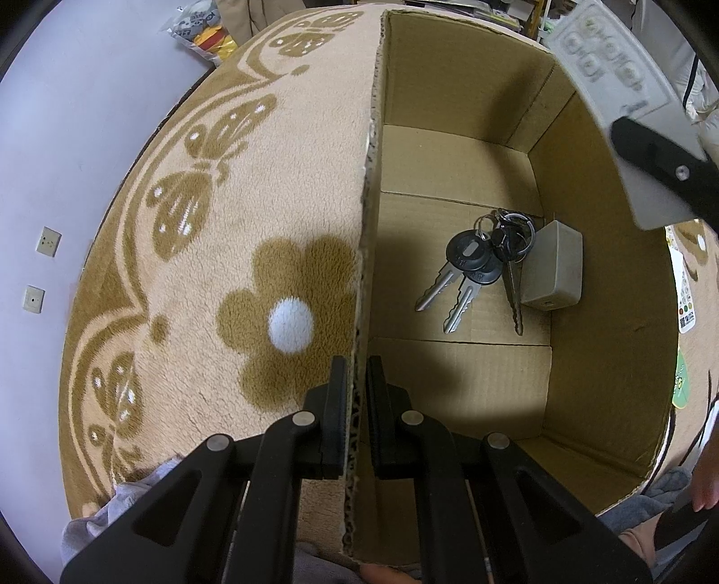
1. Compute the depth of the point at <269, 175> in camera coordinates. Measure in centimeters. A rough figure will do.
20 cm
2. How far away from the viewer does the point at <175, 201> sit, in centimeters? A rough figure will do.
22 cm
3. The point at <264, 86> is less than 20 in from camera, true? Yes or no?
yes
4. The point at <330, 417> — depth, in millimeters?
79 mm
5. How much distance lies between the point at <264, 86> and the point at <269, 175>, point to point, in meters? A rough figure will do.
0.15 m
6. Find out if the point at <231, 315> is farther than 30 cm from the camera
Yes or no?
no
